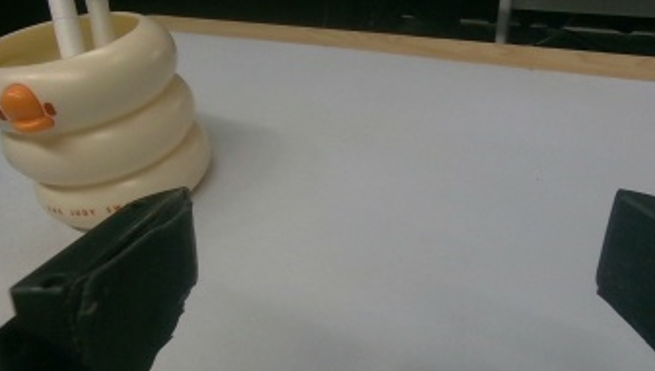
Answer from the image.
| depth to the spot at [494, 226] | 8 in |
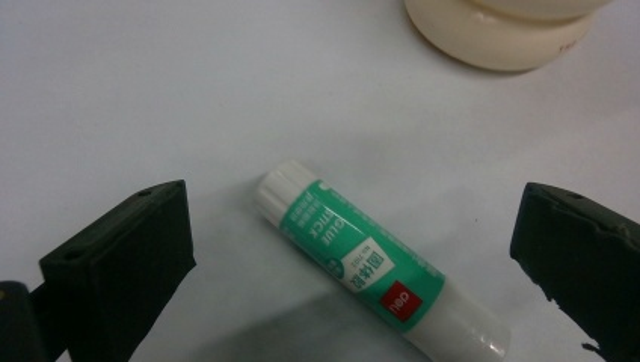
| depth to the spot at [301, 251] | 5 in |
